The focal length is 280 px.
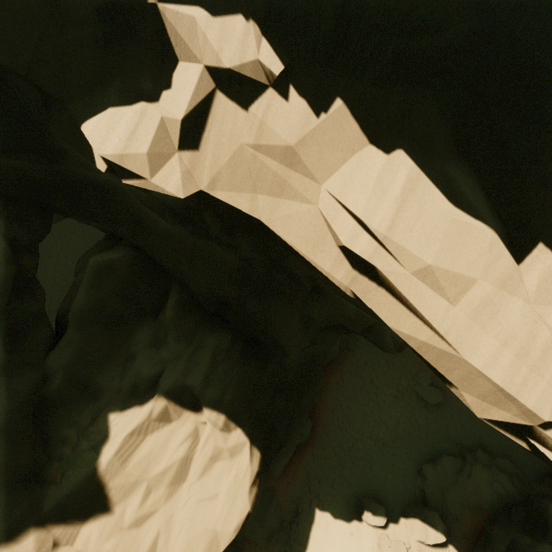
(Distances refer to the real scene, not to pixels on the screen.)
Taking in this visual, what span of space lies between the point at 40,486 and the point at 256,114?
39.1ft

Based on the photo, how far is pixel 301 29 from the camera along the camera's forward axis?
4199 millimetres

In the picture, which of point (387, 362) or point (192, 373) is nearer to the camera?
point (192, 373)

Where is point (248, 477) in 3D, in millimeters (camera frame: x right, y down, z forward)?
(-1054, 7816, 10711)

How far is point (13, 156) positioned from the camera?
6.80m

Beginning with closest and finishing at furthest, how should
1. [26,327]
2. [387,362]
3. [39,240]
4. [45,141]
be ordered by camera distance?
[45,141]
[26,327]
[39,240]
[387,362]

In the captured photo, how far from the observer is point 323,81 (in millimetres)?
4422

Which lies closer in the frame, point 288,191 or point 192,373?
point 288,191

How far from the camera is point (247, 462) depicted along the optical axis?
424 inches

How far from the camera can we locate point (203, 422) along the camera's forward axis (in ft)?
33.7

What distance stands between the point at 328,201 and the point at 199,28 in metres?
3.38

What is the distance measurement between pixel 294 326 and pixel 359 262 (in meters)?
5.21

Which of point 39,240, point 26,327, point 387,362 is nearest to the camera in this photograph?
point 26,327

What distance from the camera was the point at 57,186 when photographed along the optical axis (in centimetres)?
870

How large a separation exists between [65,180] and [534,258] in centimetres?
1168

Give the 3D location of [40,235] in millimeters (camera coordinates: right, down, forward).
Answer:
(-8266, -1405, 9672)

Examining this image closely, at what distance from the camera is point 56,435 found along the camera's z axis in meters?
8.84

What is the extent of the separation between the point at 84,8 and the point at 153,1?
3.87ft

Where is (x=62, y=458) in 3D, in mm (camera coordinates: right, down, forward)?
(-6719, 5742, 8688)

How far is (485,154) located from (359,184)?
202 cm

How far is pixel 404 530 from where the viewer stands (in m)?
14.0

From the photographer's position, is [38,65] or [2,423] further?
[2,423]

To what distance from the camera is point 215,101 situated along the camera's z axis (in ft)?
15.6
